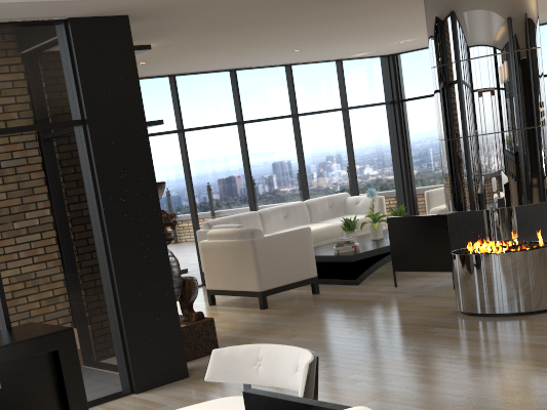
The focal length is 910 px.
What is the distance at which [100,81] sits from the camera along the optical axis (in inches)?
259

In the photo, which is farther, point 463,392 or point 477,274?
point 477,274

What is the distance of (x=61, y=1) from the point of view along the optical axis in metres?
5.84

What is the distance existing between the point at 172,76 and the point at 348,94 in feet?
10.2

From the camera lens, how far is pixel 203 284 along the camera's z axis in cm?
1193

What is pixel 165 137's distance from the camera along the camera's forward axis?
1174 centimetres

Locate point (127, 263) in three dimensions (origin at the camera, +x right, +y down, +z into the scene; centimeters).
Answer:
(-107, 43, 664)

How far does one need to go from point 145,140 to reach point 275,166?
6.16m

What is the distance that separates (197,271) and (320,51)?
3.23m

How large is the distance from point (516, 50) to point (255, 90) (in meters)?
5.83

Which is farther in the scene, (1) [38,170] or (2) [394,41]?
(2) [394,41]

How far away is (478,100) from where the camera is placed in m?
7.39

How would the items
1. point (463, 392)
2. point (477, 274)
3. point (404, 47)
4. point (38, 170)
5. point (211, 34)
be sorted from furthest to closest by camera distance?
1. point (404, 47)
2. point (211, 34)
3. point (477, 274)
4. point (38, 170)
5. point (463, 392)

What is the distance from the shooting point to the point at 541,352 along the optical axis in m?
6.24

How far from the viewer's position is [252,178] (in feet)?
41.4

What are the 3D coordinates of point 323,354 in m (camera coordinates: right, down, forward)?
(0.40, 1.17, 7.08)

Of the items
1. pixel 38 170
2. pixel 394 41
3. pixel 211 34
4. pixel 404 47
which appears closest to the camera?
pixel 38 170

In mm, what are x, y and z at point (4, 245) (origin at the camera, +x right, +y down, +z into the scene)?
(-1843, 273, 6150)

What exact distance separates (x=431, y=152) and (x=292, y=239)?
516cm

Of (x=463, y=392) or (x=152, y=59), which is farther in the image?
(x=152, y=59)

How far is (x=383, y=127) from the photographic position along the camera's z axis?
14.3 m

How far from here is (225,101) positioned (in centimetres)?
1237

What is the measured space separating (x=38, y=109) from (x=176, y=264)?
6.16 ft
